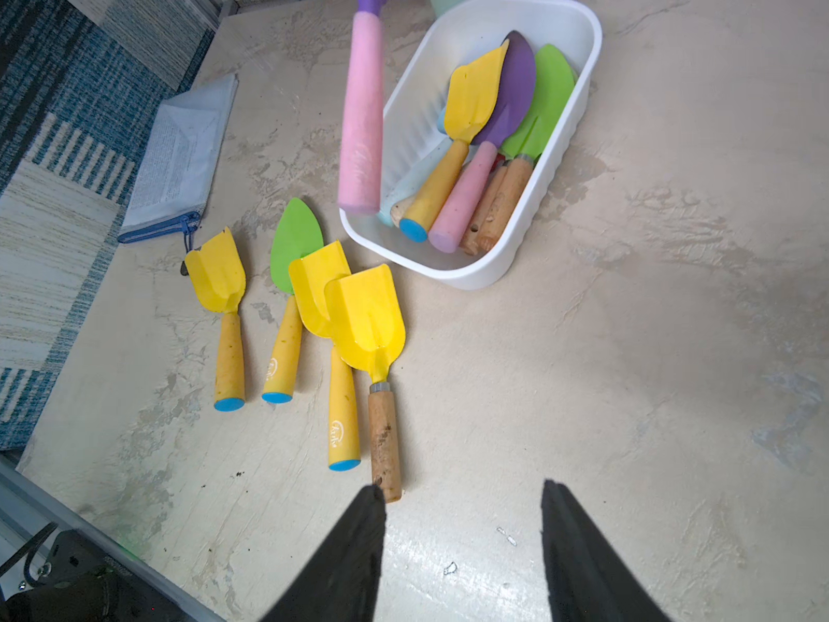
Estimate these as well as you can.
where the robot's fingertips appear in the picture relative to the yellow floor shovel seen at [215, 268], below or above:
below
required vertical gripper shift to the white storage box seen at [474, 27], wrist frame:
up by 16.8 centimetres
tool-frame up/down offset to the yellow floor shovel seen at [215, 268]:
down by 5.6 centimetres
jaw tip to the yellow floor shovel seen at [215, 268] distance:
43.4 centimetres
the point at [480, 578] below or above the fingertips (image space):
below
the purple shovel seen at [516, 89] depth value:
31.5 centimetres
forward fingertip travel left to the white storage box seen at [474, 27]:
37.5 centimetres
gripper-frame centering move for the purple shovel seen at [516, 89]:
right by 4.8 centimetres, then up by 11.2 centimetres
